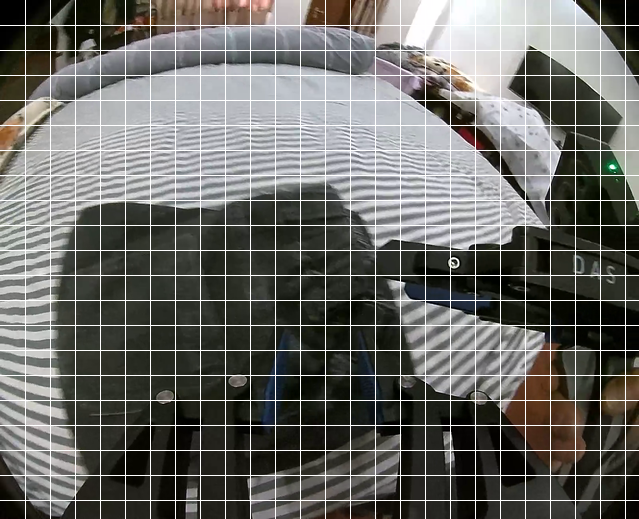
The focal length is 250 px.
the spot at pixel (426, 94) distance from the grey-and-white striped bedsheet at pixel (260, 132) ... 195.7 cm.
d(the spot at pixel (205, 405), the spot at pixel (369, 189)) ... 31.6 cm.
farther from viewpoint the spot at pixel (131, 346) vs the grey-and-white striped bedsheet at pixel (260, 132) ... The grey-and-white striped bedsheet at pixel (260, 132).
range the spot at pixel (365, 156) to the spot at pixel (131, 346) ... 39.1 cm.
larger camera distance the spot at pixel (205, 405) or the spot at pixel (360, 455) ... The spot at pixel (360, 455).
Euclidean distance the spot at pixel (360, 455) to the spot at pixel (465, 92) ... 208.5 cm.
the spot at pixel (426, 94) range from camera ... 150.6 cm.
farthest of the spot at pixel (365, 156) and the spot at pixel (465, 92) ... The spot at pixel (465, 92).
